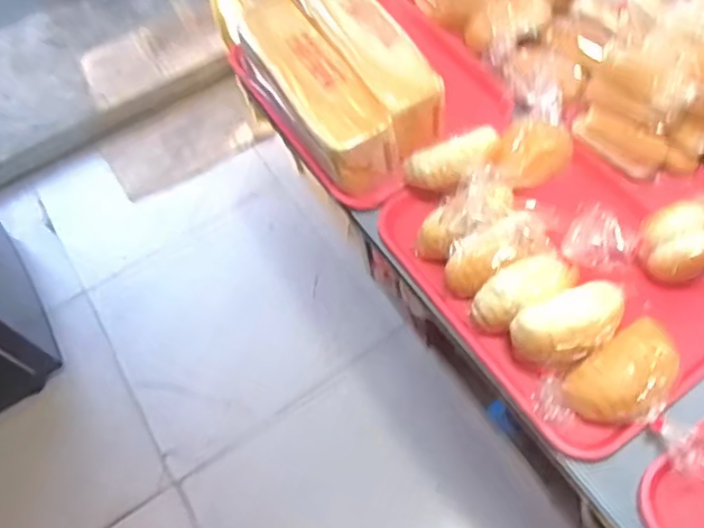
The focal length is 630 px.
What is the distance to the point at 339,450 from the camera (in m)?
1.48

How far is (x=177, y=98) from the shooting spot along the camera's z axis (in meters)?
2.00

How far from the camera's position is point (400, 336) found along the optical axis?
152.3 centimetres

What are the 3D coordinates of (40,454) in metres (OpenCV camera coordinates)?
(-0.699, 0.428, 1.533)

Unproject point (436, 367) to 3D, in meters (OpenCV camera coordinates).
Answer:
(0.202, 0.240, 1.484)

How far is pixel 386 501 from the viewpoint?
4.694 feet

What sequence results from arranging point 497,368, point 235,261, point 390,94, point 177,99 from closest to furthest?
point 497,368, point 390,94, point 235,261, point 177,99

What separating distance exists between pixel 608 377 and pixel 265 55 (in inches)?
24.68

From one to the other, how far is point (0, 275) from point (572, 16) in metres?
1.54

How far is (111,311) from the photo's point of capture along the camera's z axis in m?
1.69

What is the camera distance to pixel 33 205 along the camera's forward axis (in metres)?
1.90

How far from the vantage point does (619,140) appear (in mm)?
798

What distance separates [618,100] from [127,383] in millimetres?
1295

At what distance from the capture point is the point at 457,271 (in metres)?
0.75

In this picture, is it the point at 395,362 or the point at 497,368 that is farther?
the point at 395,362

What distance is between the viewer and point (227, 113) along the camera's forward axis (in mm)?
1946

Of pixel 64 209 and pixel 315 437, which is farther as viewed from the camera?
pixel 64 209

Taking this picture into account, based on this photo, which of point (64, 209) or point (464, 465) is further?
point (64, 209)

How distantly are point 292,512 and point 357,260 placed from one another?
606mm

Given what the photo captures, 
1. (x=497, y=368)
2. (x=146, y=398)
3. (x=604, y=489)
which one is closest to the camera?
(x=604, y=489)

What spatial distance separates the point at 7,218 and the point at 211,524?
105.5 cm

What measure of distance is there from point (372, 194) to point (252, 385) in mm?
835

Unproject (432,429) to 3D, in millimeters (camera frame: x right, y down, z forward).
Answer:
(188, 379, 1461)
